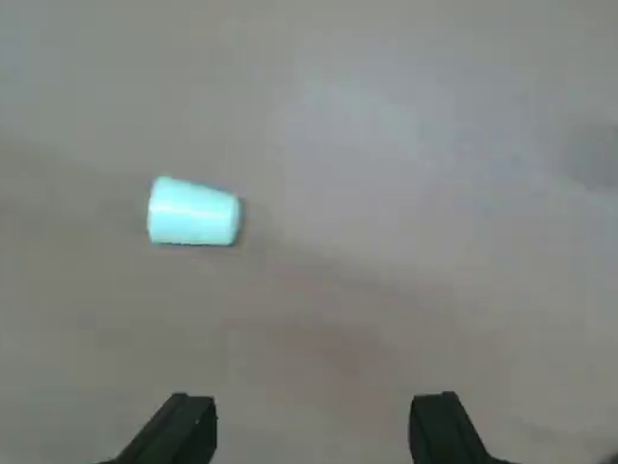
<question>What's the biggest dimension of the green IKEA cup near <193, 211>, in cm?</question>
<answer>approximately 9.7cm</answer>
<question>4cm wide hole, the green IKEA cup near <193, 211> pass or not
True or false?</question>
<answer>false</answer>
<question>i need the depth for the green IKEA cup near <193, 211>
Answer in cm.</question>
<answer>approximately 48.2cm</answer>
